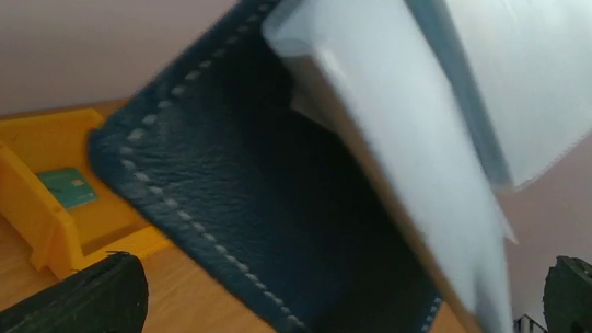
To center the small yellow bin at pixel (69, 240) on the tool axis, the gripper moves 23.7 cm left and 17.2 cm down.
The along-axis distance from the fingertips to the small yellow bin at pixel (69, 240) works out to 20.9 cm.
